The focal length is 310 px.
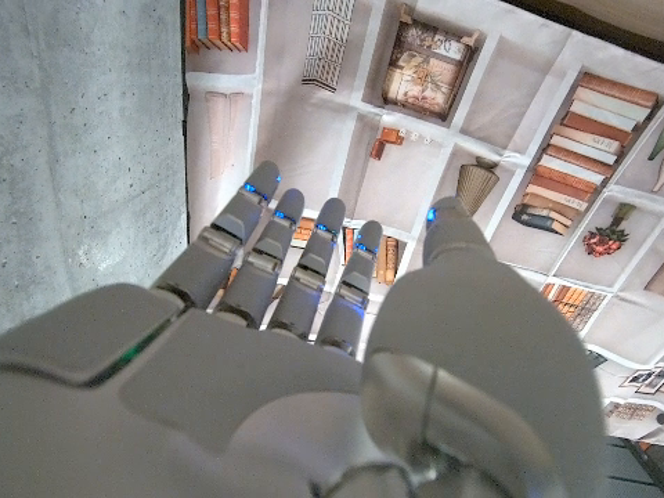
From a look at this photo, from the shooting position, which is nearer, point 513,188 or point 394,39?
point 394,39

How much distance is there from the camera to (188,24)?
1.563 feet

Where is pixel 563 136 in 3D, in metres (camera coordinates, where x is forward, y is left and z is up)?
(0.549, -0.419, 0.187)

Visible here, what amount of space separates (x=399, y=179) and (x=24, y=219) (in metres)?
0.591

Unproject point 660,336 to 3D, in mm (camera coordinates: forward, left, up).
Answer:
(734, -809, -200)

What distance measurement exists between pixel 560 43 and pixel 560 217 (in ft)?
0.959

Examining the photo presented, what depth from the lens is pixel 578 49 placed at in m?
0.485

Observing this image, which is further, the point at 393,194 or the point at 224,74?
the point at 393,194

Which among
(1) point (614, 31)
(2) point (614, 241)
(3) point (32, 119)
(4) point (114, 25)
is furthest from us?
(2) point (614, 241)

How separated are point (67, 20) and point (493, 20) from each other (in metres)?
0.619

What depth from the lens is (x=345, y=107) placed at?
54.6cm

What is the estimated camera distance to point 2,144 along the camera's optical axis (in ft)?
1.259

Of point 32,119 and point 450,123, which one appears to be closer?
point 32,119

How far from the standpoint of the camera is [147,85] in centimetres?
65.9

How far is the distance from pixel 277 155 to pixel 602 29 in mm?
565

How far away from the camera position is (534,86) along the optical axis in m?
0.515

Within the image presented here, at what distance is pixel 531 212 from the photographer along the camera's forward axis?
61.4cm

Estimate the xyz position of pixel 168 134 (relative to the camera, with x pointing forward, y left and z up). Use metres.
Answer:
(0.789, 0.412, 0.265)

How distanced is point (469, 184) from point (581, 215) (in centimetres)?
23.7

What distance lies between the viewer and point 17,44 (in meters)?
0.380

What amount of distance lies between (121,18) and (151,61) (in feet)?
0.372

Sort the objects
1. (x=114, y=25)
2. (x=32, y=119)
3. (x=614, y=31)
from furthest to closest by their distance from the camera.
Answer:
1. (x=114, y=25)
2. (x=614, y=31)
3. (x=32, y=119)

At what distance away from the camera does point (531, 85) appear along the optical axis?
51.4cm
